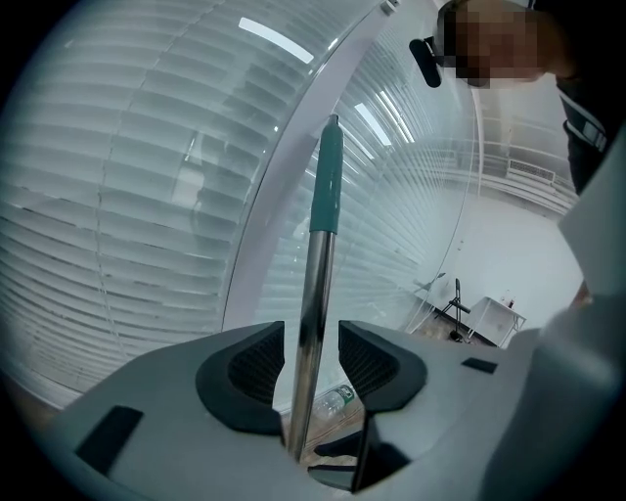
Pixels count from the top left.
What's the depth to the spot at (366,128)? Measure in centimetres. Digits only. 17.2
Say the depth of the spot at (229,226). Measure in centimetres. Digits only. 13.6
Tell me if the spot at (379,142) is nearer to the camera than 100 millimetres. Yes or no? No.
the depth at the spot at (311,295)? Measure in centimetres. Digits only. 9.6
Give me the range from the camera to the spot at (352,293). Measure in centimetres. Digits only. 32.6
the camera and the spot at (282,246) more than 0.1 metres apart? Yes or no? Yes.
